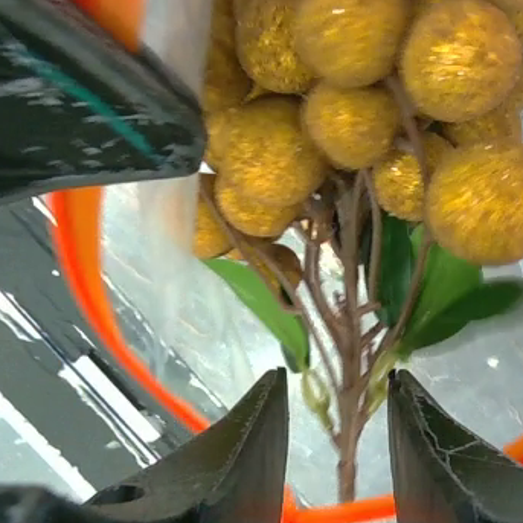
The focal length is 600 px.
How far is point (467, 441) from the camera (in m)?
0.098
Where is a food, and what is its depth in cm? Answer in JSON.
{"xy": [491, 197], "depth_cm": 11.5}
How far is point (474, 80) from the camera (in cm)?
10.5
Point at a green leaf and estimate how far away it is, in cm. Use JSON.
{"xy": [288, 330], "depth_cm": 17.9}
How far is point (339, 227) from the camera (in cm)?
16.1
